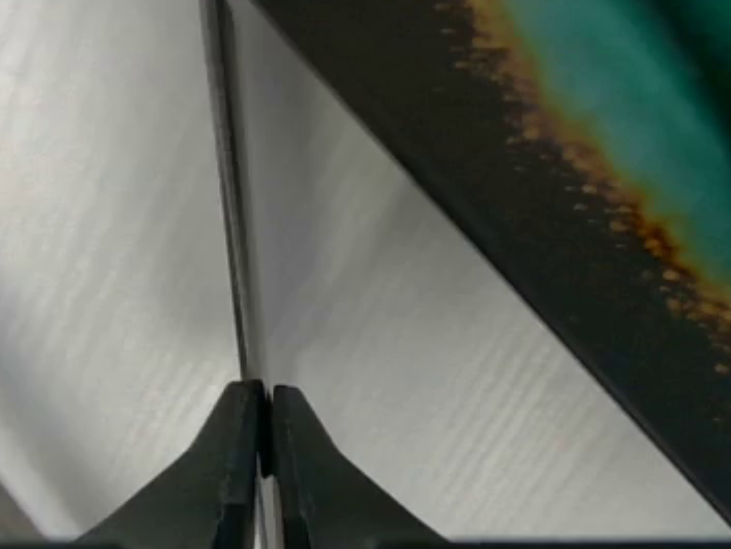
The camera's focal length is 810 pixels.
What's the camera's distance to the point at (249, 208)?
6.0 inches

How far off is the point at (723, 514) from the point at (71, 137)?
5.5 inches

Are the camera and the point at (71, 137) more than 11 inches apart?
no

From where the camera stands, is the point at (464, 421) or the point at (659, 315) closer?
the point at (659, 315)

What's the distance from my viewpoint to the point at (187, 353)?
6.4 inches

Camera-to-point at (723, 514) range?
6.1 inches

